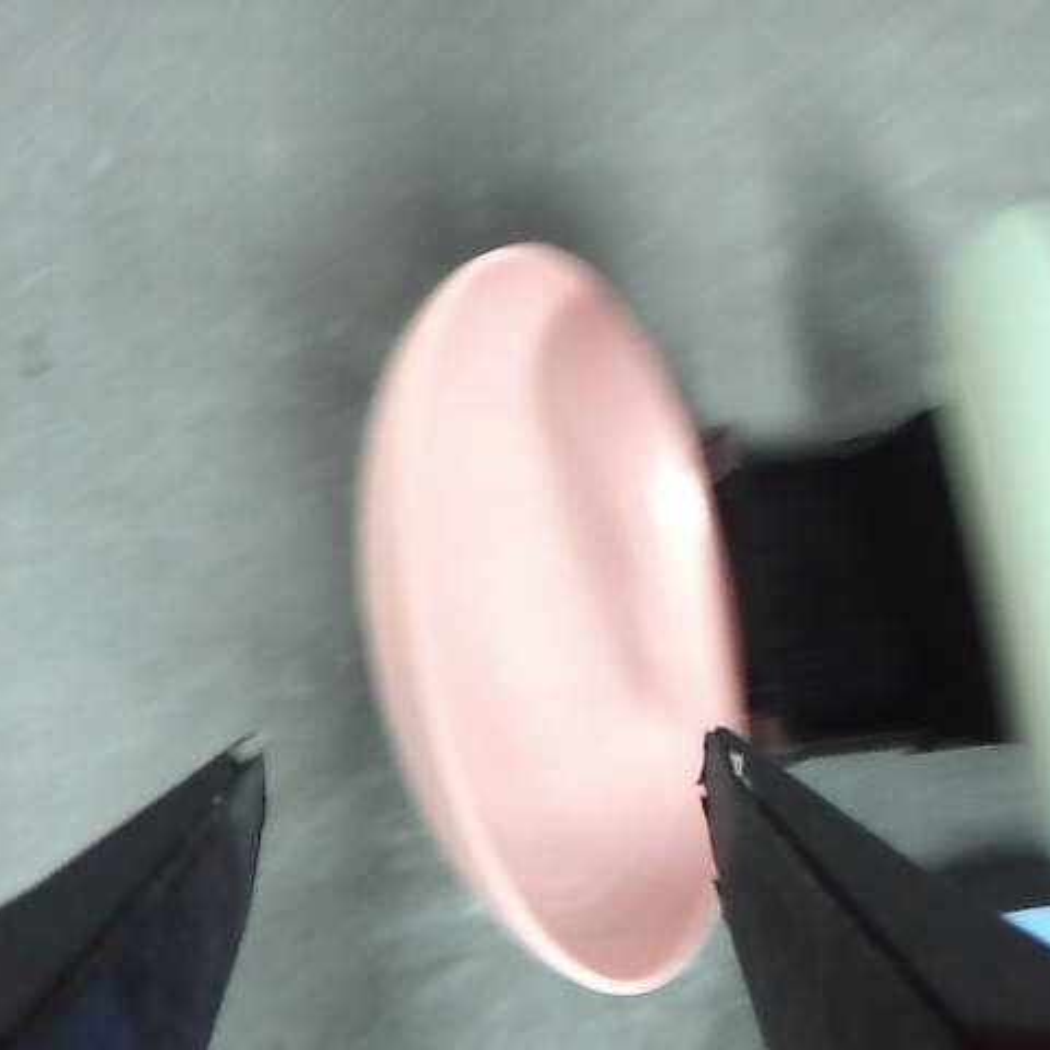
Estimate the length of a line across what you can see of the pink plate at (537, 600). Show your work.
Real span ≈ 18.5 cm
Opposite edges: (492, 252), (606, 992)
Apparent span = √((606 − 492)² + (992 − 252)²) = 749 px
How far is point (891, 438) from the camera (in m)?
0.350
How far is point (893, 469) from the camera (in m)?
0.358
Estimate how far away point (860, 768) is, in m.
0.370
